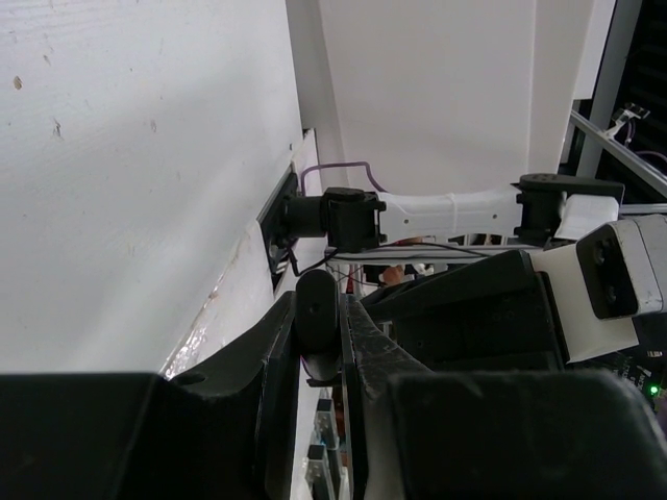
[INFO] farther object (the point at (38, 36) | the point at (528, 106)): point at (528, 106)
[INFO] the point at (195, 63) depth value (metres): 0.357
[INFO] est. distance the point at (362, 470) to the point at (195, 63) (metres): 0.380
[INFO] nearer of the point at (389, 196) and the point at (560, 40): point at (389, 196)
